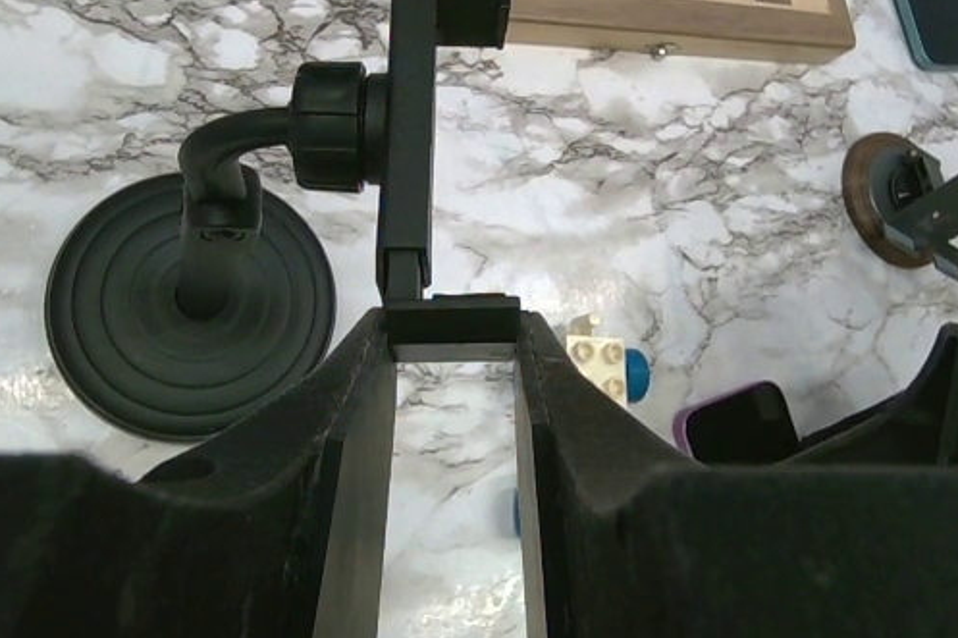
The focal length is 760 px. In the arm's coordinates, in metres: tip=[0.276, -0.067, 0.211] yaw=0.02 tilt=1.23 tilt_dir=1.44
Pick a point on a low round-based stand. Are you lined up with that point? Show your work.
Low round-based stand: pixel (162, 371)
Where the gripper would land if lowered straight down: (458, 329)
Gap right in the picture ≈ -0.056 m
Gap up in the picture ≈ 0.014 m, after correcting for the viewing angle (in raw pixels, the point is below the landing spot)
Picture right, in the arm's axes = (cos(yaw), sin(yaw)) = (cos(0.02), sin(0.02)) = (1.000, 0.020)
Picture up, in the arm's axes = (-sin(yaw), cos(yaw)) = (-0.020, 1.000)
Move = gap right · picture right + gap up · picture up = -0.056 · (1.000, 0.020) + 0.014 · (-0.020, 1.000) = (-0.056, 0.013) m
Goal = tip + move = (0.276, -0.067) + (-0.056, 0.013) = (0.220, -0.054) m
Length of the move = √((-0.056)² + 0.013²) = 0.057 m
Lined up (within 0.02 m)? 0.057 ≥ 0.02, so no
